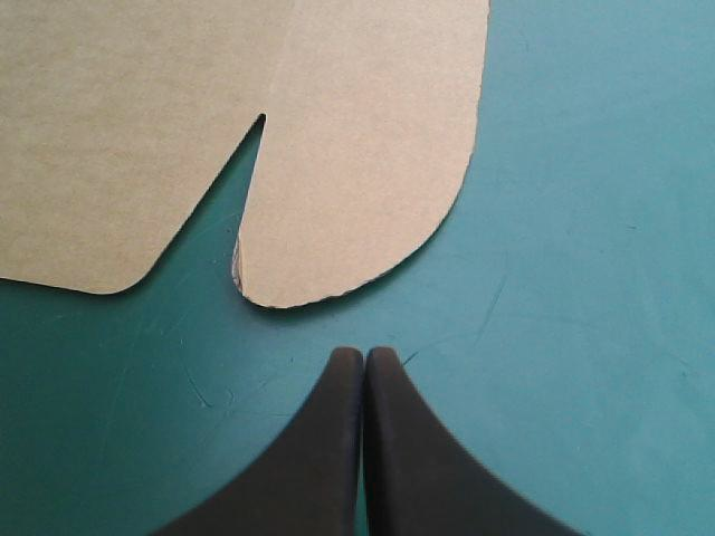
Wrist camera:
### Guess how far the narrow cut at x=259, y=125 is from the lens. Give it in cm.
25.9 cm.

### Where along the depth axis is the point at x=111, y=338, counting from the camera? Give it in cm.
22.2 cm.

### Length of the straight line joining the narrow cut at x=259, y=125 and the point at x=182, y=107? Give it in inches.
1.5 in.

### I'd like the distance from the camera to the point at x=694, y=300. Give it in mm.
233 mm.

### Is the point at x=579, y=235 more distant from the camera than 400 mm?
Nope.

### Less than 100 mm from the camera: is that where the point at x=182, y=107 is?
Nope.

